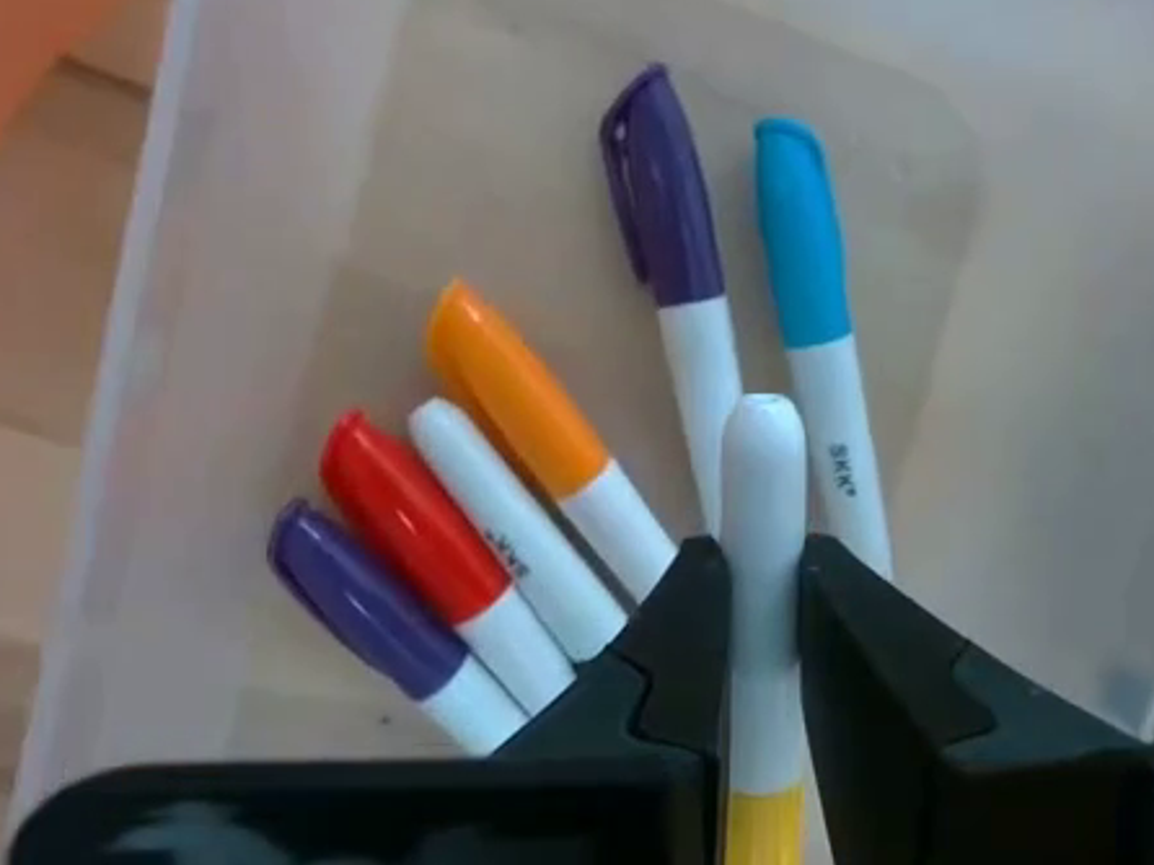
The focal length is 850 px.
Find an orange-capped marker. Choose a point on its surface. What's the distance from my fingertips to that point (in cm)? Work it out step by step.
Where the fingertips would meet: at (780, 587), depth ≈ 10.9 cm
Orange-capped marker: at (503, 384), depth ≈ 13.6 cm
Ahead = object depth - fingertip depth = 13.6 - 10.9 = 2.7 cm
Right of the fingertips ≈ -4.2 cm
Down from the fingertips ≈ -2.8 cm
Straight-line distance = √(ahead² + right² + down²) = √(2.7² + (-4.2)² + (-2.8)²) = 5.7 cm
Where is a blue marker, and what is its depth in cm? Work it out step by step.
Location: (795, 195)
Edges: (787, 356), (855, 343)
Size in pixels = √((855 - 787)² + (356 - 343)²) = 69 px
Real size ≈ 1.2 cm
Distance = focal length · real size / size in pixels = 850 · 1.2 / 69 = 14.8 cm
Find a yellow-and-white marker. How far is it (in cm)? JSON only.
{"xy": [762, 527], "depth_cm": 10.3}
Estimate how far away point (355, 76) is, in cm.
13.4
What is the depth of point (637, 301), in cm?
15.1
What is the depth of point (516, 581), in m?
0.14
